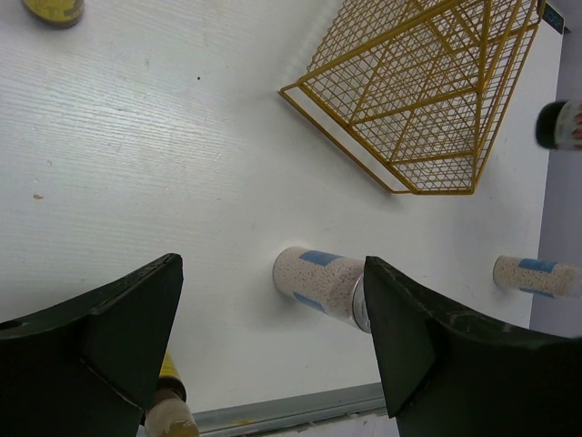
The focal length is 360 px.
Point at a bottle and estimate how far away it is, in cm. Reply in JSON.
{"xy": [558, 127], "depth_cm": 44.4}
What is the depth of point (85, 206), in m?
0.313
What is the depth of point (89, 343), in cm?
8.1
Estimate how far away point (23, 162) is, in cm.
28.8
